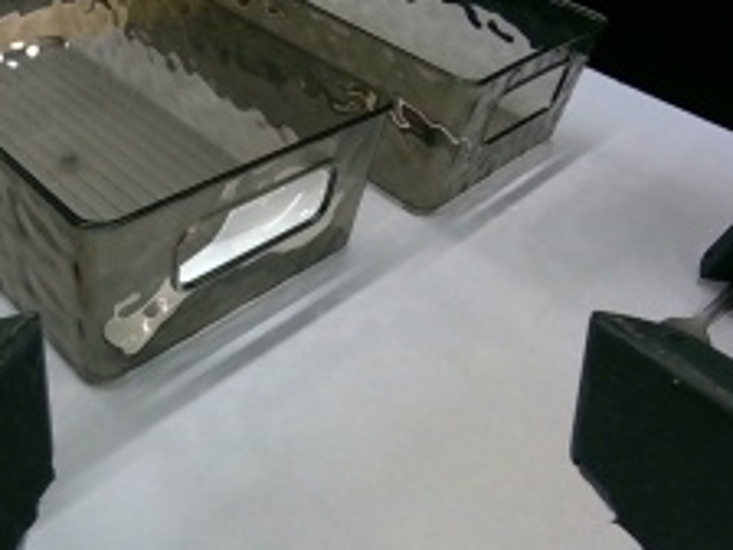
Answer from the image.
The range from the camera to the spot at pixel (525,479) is 267 mm.
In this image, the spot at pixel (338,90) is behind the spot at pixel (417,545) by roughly 81 mm.
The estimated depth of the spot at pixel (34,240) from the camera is 226 mm.
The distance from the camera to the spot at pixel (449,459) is 265 mm.
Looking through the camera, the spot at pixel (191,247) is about 265 mm away.
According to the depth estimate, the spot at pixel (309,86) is 327 mm from the camera.
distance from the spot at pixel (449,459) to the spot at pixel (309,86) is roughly 175 mm
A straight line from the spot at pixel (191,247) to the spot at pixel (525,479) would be 150 mm long.
